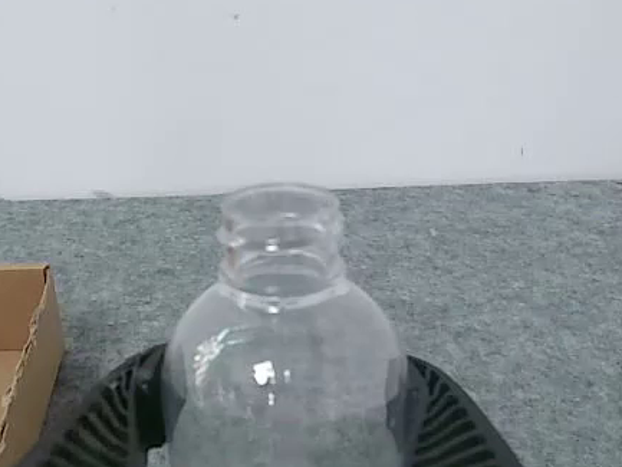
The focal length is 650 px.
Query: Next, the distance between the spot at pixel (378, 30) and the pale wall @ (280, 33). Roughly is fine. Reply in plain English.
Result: A string stretched from the spot at pixel (378, 30) to the pale wall @ (280, 33) would measure 71 mm.
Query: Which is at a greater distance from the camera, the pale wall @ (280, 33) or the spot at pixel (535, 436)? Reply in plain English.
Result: Comparing the pale wall @ (280, 33) with the spot at pixel (535, 436), the object at greater depth is the pale wall @ (280, 33).
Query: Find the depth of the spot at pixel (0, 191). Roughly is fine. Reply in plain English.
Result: Seen from the camera, the spot at pixel (0, 191) lies at a depth of 483 mm.
